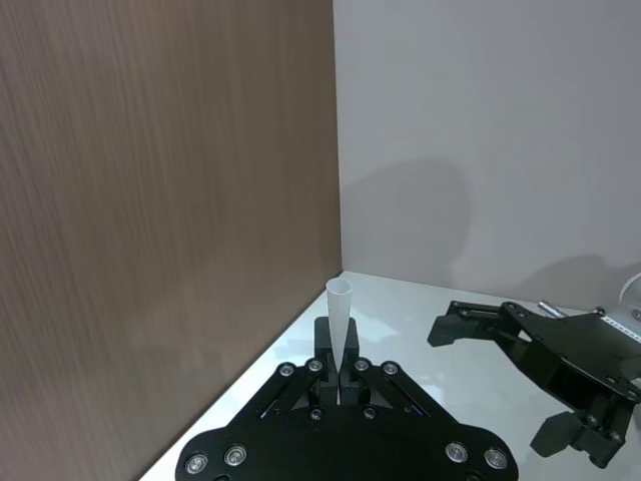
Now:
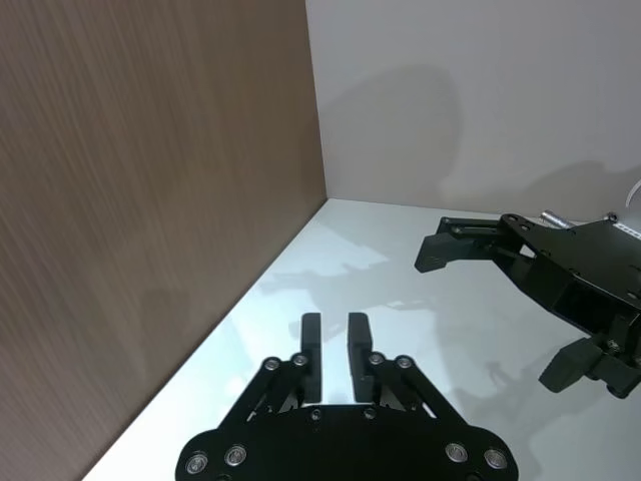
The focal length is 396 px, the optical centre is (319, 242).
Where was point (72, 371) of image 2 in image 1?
[101, 417]
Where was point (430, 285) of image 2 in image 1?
[439, 361]
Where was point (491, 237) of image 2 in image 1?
[493, 321]
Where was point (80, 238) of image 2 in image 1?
[129, 294]
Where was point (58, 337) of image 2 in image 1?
[96, 383]
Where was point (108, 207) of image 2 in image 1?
[155, 268]
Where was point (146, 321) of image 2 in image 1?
[170, 375]
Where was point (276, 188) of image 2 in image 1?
[297, 259]
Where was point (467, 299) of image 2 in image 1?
[473, 378]
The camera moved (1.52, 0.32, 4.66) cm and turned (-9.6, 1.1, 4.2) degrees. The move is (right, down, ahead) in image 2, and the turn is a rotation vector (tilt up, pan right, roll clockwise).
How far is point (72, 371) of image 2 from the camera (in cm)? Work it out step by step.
In image 1: (101, 417)
Lens distortion: small
Corrected for the turn = (101, 417) rotated by (9.6, -1.1, -4.2) degrees = (115, 358)
Disparity in x = 115 − 72 = 43 px
Pixels from centre = 115 − 319 = -204 px
Depth = (focal length × move right − pixels from centre × move ahead) / disparity = (396 × 1.52 − (-204) × 4.66) / 43 = (601.92 − (-950.64)) / 43 = 1552.56 / 43 = 36.1 cm
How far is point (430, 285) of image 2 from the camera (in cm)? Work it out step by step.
In image 1: (439, 361)
Lens distortion: small
Corrected for the turn = (439, 361) rotated by (9.6, -1.1, -4.2) degrees = (433, 283)
Disparity in x = 433 − 430 = 3 px, too small to triangulate
Depth by eye ≈ 59.2 cm
